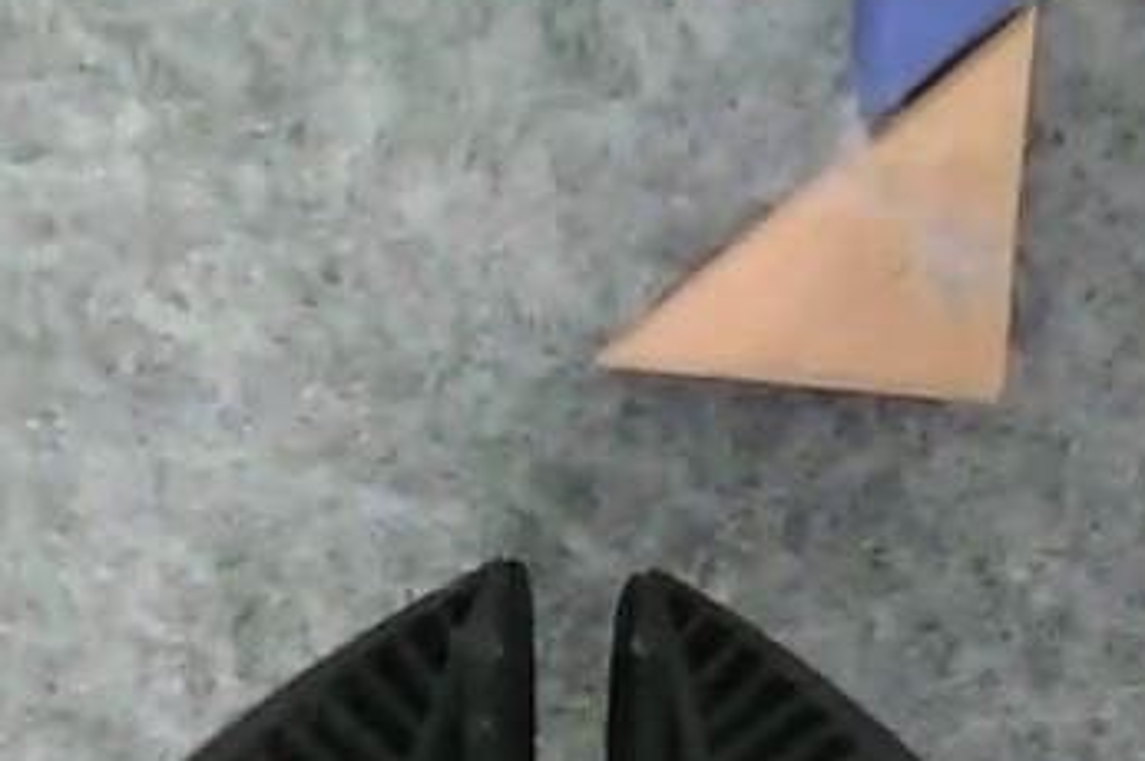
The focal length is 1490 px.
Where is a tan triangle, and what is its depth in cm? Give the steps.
Pixel: (868, 286)
Opposite edges: (814, 182), (988, 399)
Size in pixels = √((988 - 814)² + (399 - 182)²) = 278 px
Real size ≈ 2.4 cm
Distance from the camera = focal length × real size / size in pixels = 1490 × 2.4 / 278 = 12.9 cm
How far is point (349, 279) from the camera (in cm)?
13.2
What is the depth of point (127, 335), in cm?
13.1
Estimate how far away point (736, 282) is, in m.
0.128
